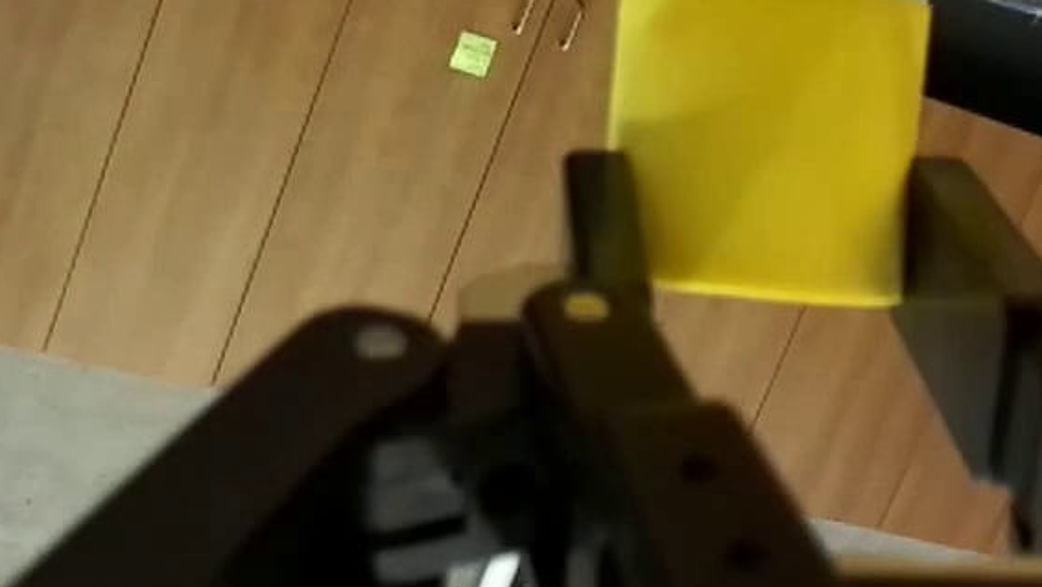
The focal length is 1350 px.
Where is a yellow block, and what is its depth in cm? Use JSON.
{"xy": [768, 61], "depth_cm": 15.5}
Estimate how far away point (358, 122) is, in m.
2.758
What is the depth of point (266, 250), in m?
2.767
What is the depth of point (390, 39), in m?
2.737
